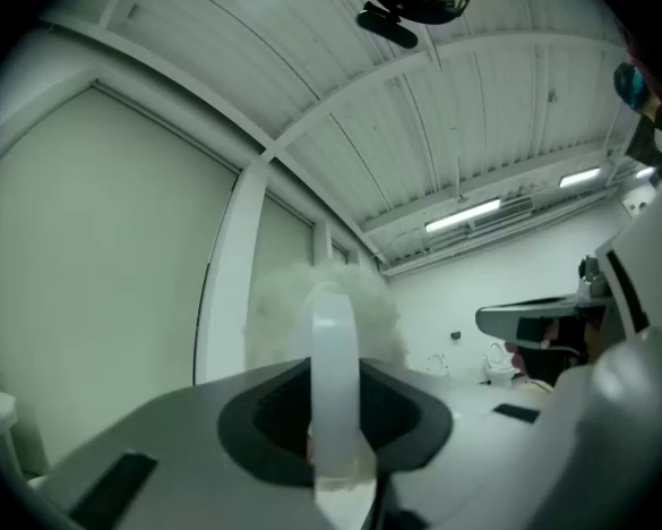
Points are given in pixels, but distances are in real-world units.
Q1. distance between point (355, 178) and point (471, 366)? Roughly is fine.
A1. 3.5 m

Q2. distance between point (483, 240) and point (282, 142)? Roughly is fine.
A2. 3.4 m

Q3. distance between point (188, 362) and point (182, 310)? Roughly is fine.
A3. 0.3 m

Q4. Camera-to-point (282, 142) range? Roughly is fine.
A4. 1.3 m

